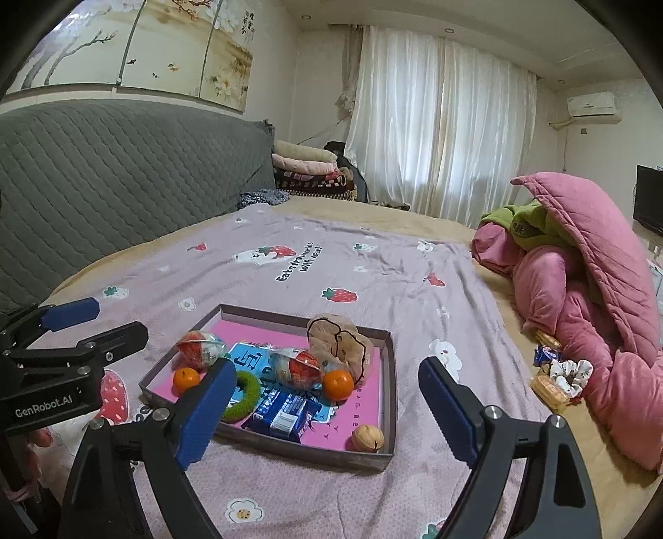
1. Estimate depth: the point at column 331, row 299. [mm] Digits only.
537
2. Give the depth of the point at column 465, row 356 relative to the camera. [mm] Digits only.
391
3. Which is closest to the camera between the point at column 236, row 396 and the point at column 263, row 454?
point at column 263, row 454
